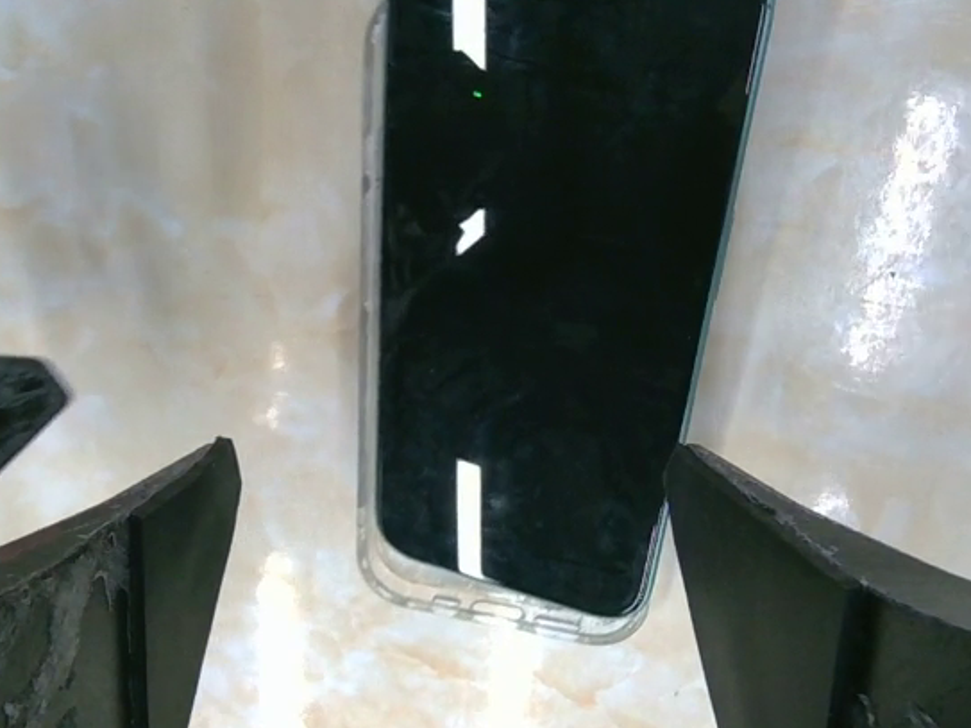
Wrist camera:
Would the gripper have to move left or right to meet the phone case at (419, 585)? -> left
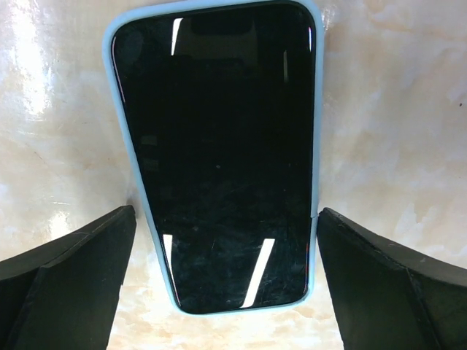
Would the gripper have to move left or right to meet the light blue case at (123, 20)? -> left
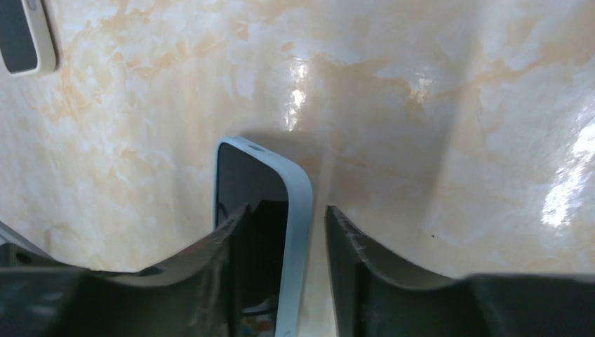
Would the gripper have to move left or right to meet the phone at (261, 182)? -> left
